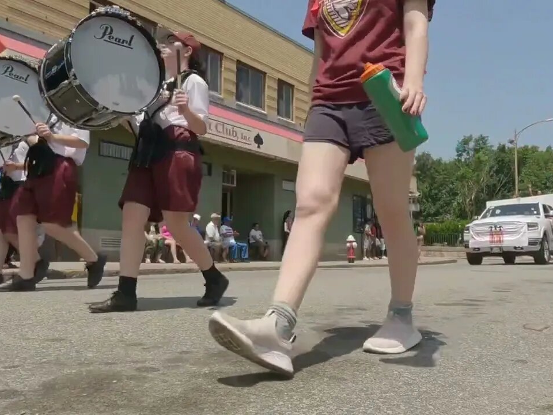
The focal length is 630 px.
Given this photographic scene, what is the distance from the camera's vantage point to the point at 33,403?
77.8 inches

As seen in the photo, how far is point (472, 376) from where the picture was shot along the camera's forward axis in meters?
2.51

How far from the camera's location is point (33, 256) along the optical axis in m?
5.67

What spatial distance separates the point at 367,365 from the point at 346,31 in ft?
4.90

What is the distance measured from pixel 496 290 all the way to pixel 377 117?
466 cm

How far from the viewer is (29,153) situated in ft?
17.6

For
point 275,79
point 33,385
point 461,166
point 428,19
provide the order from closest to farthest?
point 33,385 → point 428,19 → point 275,79 → point 461,166

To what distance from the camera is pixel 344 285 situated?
7.48m

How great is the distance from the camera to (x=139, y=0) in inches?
634

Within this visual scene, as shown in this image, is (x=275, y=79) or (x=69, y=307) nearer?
(x=69, y=307)

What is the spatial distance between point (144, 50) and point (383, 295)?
122 inches

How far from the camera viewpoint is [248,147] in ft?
60.8

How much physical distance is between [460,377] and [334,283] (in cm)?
536

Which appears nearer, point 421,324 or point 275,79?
point 421,324

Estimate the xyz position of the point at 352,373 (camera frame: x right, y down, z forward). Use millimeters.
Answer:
(297, 652, 2462)

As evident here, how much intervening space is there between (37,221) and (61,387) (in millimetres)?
3627

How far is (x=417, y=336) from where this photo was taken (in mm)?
3058

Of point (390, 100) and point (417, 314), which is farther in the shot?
point (417, 314)

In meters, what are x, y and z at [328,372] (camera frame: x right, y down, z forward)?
(0.21, 0.65, 2.47)

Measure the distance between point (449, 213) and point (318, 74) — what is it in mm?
64863

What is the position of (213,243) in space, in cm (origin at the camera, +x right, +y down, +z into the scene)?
(-162, 94, 1624)

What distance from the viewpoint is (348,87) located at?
282 centimetres

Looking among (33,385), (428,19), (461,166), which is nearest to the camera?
(33,385)
